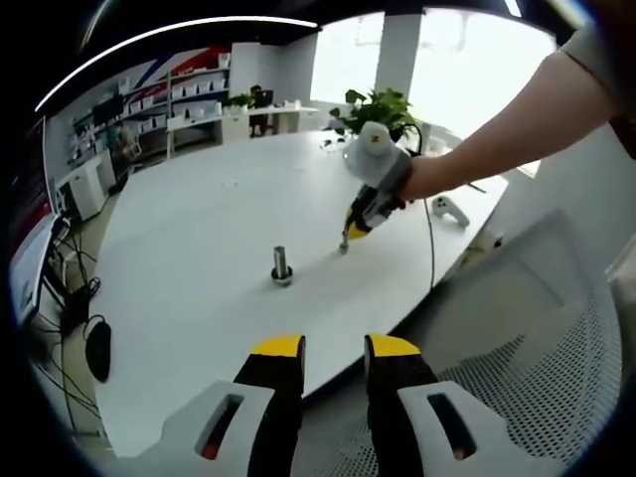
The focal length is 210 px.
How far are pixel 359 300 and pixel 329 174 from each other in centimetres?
50.4

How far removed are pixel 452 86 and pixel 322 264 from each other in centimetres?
272.8

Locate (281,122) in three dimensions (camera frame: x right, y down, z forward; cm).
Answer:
(-89.3, -212.8, 323.0)

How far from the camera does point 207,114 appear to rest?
233.0cm

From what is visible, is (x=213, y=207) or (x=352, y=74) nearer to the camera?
(x=213, y=207)

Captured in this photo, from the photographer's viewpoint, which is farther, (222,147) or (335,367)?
(222,147)

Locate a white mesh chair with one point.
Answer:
(556, 348)

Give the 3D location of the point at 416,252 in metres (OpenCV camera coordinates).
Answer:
(0.185, 0.022, 0.433)

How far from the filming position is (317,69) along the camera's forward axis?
10.298ft

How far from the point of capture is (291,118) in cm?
305.5

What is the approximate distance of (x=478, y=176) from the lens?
0.221m

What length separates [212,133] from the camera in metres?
3.912

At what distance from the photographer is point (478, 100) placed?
1.563 m

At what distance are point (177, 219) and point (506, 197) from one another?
260.0cm

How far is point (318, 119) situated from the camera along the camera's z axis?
10.209ft

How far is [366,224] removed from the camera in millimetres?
323

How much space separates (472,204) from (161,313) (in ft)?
3.269

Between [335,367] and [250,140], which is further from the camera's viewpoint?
[250,140]
